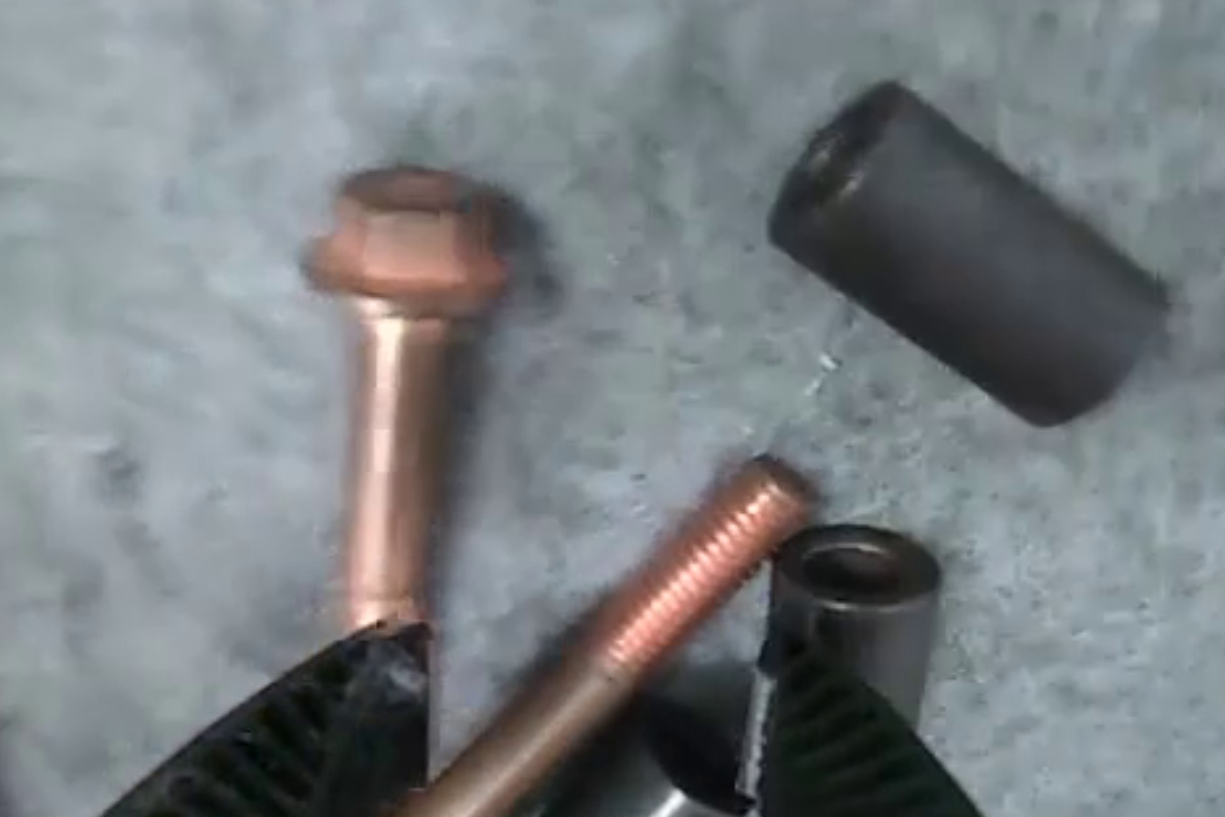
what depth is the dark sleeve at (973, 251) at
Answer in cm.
10.9 centimeters
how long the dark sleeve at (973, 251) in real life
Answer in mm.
37 millimeters
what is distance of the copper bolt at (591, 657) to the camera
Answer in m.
0.140 meters
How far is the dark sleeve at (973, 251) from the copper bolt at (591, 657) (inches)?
2.4 inches
